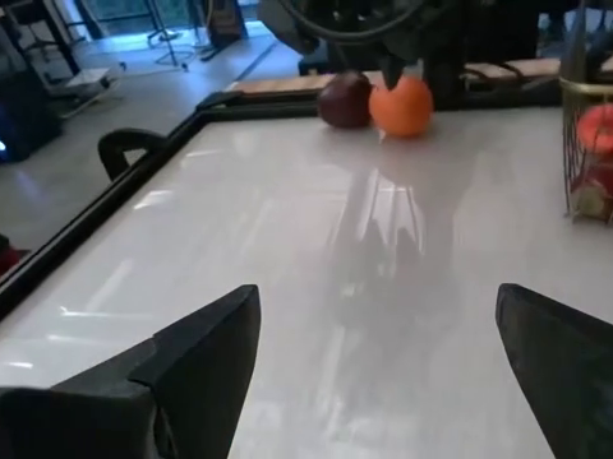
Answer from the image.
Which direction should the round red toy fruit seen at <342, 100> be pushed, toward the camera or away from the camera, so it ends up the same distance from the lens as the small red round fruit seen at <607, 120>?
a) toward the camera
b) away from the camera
a
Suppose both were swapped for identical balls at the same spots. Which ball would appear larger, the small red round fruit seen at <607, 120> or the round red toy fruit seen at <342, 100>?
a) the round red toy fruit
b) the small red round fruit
b
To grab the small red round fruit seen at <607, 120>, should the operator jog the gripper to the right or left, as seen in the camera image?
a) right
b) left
a
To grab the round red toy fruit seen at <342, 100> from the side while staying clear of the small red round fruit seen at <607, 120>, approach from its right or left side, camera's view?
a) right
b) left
b
